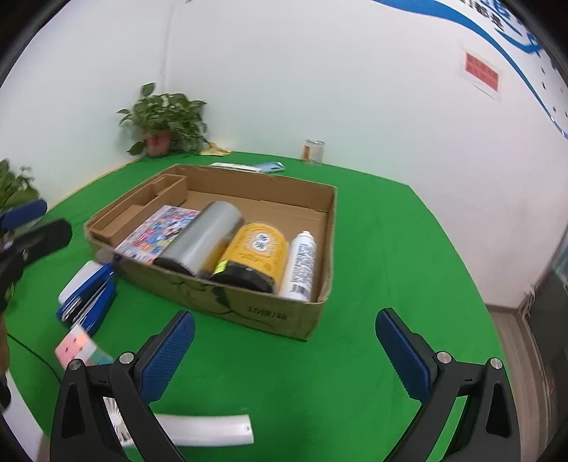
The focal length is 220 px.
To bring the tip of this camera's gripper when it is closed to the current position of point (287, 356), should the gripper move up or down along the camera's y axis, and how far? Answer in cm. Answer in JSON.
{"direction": "down", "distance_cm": 11.5}

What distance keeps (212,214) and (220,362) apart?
230mm

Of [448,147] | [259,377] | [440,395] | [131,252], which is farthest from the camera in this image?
[448,147]

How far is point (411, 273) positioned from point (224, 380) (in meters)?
0.424

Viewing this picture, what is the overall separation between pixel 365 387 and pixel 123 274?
410mm

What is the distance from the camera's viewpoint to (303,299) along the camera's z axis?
0.908ft

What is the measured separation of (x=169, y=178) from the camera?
0.546 metres

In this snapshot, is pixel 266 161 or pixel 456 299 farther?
pixel 266 161

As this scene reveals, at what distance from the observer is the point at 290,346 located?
27.4 centimetres

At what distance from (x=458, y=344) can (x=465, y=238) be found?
1.189m

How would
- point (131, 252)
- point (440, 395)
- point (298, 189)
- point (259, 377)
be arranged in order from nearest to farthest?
point (440, 395) → point (259, 377) → point (131, 252) → point (298, 189)

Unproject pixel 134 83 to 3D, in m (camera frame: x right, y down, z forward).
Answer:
(-0.883, -0.930, 0.786)

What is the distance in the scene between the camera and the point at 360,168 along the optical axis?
1046 millimetres

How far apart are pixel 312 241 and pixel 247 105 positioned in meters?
0.981

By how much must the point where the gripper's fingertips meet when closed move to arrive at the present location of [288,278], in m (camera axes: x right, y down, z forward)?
(0.004, 0.013, 0.169)

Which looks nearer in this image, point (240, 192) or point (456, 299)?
point (456, 299)

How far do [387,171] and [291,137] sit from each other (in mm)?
535

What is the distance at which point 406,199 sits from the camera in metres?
0.815

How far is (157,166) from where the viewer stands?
35.31 inches

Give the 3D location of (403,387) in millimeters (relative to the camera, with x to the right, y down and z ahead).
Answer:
(167, 206, 225)

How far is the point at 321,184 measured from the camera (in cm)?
54.6

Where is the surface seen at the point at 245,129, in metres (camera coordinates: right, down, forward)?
(-0.221, -0.622, 1.082)

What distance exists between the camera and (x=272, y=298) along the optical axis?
24.4cm

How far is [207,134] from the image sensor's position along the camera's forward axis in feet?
3.732

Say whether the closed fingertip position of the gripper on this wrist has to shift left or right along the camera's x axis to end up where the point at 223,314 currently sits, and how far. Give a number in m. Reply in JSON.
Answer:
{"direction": "left", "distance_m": 0.088}

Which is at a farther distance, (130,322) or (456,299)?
(456,299)

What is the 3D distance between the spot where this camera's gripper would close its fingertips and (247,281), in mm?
128
